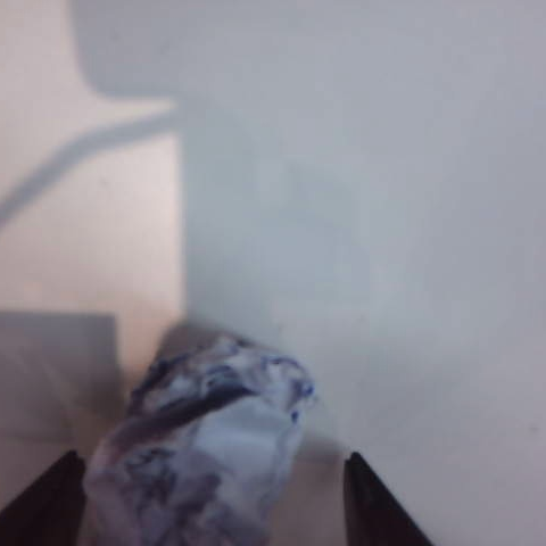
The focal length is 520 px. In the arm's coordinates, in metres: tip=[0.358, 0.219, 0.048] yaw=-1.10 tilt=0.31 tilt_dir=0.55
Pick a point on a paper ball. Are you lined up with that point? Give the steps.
Paper ball: at (204, 445)
Spot straight below the gripper: (218, 472)
Gap right in the picture: about -0.001 m
Gap up in the picture: about 0.011 m
Picture right, in the arm's axes = (cos(yaw), sin(yaw)) = (cos(-1.10), sin(-1.10)) = (0.454, -0.891)
Picture up, in the arm's axes = (-sin(yaw), cos(yaw)) = (0.891, 0.454)
Move = gap right * picture right + gap up * picture up = -0.001 * (0.454, -0.891) + 0.011 * (0.891, 0.454) = (0.009, 0.006) m
Target = tip + move = (0.358, 0.219) + (0.009, 0.006) = (0.367, 0.225) m
Distance to move = sqrt(0.009^2 + 0.006^2) = 0.011 m
Lined up (within 0.02 m)? 0.011 < 0.02, so yes
